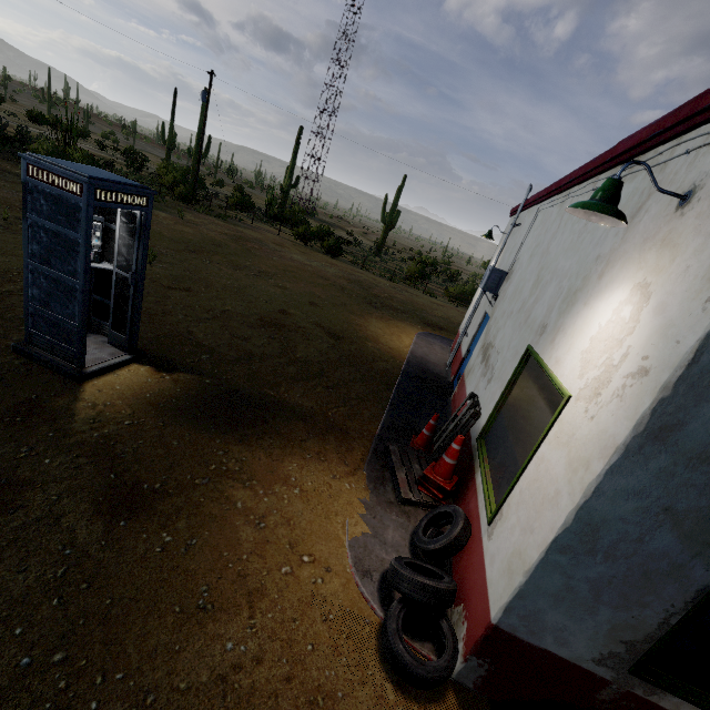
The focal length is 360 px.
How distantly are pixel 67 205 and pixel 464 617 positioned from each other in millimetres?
6290

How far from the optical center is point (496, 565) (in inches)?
125

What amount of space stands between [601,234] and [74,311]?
6503 millimetres

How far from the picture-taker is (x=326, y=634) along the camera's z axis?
10.3 ft

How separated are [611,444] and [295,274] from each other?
15.0 m

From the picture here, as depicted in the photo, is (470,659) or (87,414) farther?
(87,414)

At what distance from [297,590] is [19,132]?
3421 centimetres

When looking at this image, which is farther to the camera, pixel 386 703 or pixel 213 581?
pixel 213 581

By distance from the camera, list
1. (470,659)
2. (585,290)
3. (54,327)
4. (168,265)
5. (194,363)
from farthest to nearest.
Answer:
(168,265) → (194,363) → (54,327) → (585,290) → (470,659)

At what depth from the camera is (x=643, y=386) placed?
2.24 metres

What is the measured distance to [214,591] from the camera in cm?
314

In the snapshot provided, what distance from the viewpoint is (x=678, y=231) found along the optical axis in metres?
2.54

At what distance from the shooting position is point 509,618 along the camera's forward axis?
9.21 ft

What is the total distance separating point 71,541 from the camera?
10.2 feet

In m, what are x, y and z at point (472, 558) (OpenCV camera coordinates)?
(1.23, 2.14, 3.73)

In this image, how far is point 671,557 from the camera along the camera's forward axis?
2.35 meters

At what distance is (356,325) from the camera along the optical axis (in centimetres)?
1195

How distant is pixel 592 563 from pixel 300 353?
678 centimetres

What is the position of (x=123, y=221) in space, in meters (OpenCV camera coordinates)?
(-3.31, -1.91, 5.08)

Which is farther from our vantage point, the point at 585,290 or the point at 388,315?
the point at 388,315

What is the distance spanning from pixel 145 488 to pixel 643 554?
446cm

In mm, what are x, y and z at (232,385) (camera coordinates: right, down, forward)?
(-2145, 534, 6211)

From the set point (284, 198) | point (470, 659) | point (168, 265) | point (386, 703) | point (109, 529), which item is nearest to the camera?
point (386, 703)
